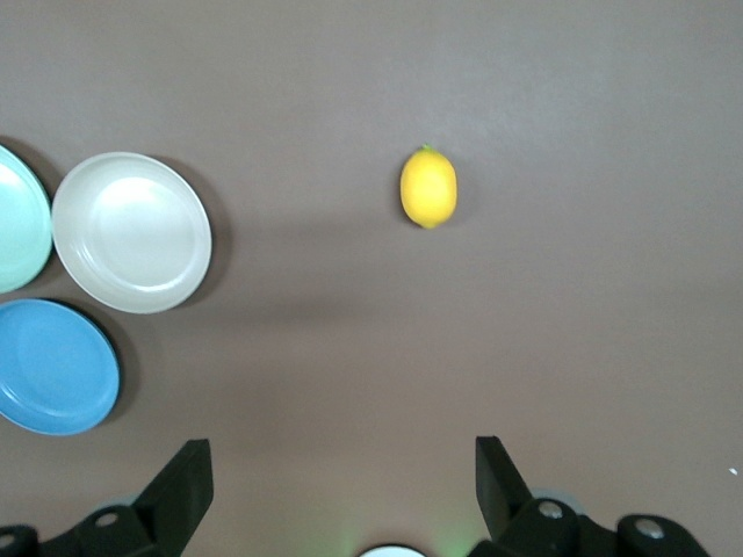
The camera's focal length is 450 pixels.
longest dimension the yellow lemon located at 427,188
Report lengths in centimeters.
approx. 9cm
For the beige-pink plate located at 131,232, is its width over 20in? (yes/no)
no
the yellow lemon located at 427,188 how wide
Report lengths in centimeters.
approx. 6cm
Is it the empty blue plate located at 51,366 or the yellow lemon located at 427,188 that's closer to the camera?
the yellow lemon
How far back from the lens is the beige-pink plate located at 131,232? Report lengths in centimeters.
approx. 56cm
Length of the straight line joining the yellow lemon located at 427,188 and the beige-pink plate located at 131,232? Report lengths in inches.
approx. 15in
